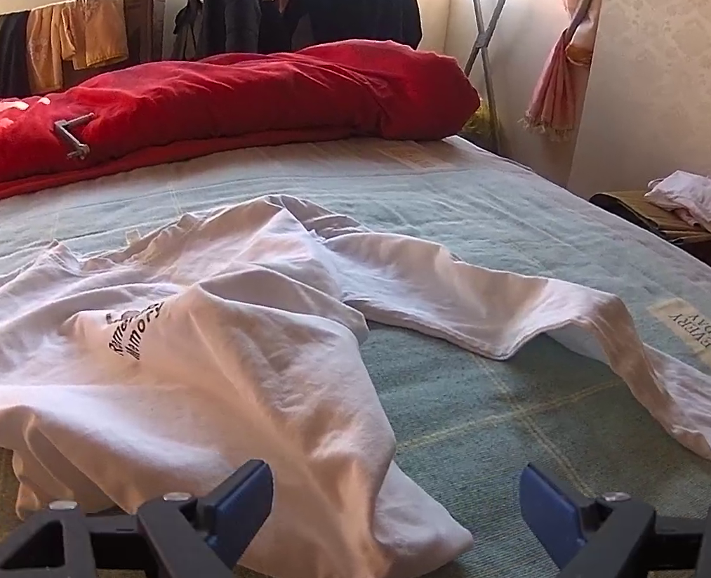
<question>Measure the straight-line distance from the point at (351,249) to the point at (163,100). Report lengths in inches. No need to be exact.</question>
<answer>The distance is about 20 inches.</answer>
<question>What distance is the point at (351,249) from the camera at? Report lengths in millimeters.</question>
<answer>Its depth is about 479 millimeters.</answer>
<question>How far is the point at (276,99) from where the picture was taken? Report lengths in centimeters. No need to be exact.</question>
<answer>Looks like 86 centimeters.</answer>
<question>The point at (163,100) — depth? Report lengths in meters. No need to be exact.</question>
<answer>I'd say 0.78 meters.</answer>
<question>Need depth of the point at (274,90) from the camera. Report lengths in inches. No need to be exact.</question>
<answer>Its depth is about 34 inches.</answer>
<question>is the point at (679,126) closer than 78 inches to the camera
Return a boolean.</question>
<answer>true</answer>
